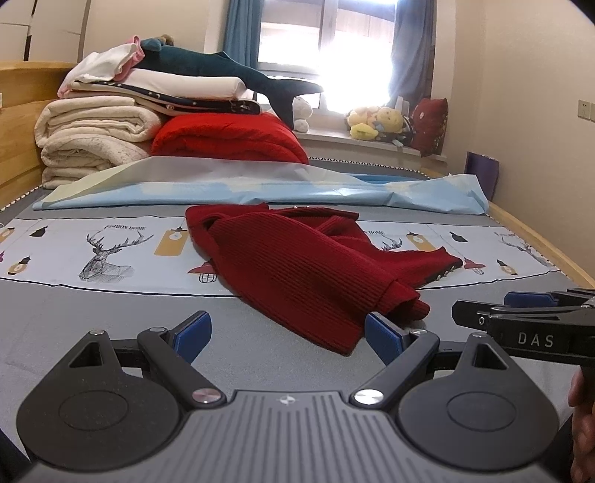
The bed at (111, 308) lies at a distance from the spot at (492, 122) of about 190.2 cm.
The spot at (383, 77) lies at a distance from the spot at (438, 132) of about 86.0 cm.
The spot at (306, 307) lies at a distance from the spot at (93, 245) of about 50.0 cm.
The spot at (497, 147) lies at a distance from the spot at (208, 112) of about 153.5 cm.
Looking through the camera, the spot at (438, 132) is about 136.9 cm away.
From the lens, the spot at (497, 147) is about 119.5 cm away.
